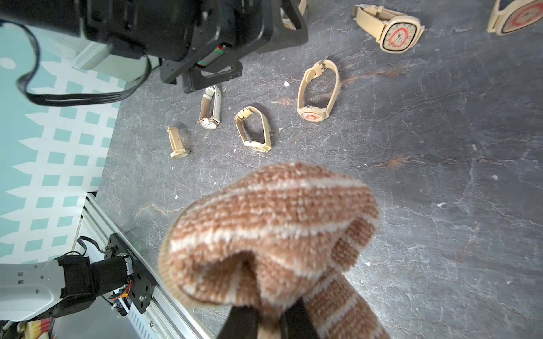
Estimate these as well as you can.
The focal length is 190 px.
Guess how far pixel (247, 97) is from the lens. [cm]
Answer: 32.6 cm
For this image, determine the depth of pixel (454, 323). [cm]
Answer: 18.1 cm
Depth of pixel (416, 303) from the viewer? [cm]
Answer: 19.5 cm
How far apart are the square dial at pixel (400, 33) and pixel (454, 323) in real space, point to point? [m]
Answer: 0.279 m
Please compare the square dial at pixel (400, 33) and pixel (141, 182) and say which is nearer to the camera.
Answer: the square dial at pixel (400, 33)
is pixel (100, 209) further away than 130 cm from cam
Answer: no
